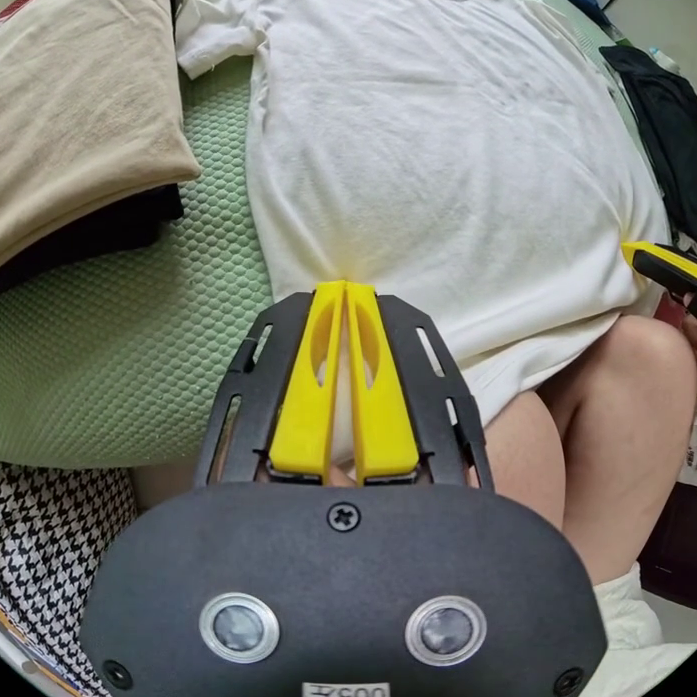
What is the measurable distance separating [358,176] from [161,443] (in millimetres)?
208

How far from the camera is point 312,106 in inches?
5.37

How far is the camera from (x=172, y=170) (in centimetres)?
9.6

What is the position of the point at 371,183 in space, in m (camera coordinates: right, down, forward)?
(0.014, -0.095, 0.144)

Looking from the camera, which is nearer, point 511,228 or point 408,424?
point 408,424

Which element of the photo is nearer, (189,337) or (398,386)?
(398,386)

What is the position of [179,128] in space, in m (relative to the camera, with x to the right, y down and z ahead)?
(-0.086, -0.104, 0.094)

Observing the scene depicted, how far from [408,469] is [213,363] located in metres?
0.12

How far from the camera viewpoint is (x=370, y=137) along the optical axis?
14.3cm

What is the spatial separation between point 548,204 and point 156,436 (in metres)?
0.32

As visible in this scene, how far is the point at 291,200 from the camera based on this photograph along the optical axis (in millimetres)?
139

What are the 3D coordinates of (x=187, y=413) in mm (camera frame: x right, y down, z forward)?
(-95, 41, 150)

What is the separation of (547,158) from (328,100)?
0.606ft

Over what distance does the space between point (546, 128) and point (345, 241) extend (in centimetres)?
23.0

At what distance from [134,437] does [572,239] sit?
34.0 cm

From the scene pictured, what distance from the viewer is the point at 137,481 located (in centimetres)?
48.5

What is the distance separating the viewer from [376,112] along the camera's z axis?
142 millimetres

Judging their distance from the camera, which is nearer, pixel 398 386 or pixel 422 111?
pixel 398 386

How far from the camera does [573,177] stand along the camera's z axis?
163 millimetres

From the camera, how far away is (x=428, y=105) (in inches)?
5.81

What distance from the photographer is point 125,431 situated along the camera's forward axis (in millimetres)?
144
